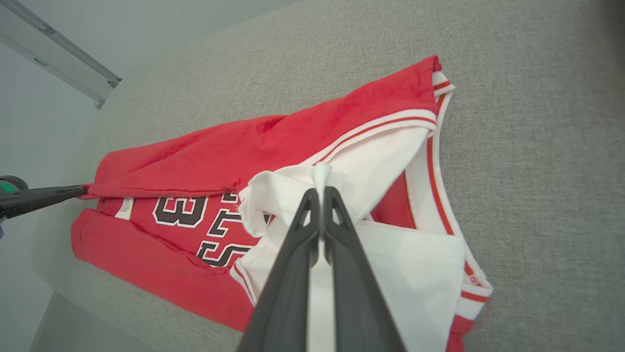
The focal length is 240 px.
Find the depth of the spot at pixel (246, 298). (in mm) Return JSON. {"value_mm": 168}
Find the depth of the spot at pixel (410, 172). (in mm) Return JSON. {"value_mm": 163}
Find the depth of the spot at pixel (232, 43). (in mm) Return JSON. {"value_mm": 356}
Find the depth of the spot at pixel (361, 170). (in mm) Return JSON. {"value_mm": 141}
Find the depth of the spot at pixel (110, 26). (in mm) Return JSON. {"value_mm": 760}
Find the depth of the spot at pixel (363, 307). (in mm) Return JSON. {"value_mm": 57}
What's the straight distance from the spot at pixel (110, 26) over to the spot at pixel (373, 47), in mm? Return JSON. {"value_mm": 972}
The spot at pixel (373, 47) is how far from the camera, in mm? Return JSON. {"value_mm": 224}
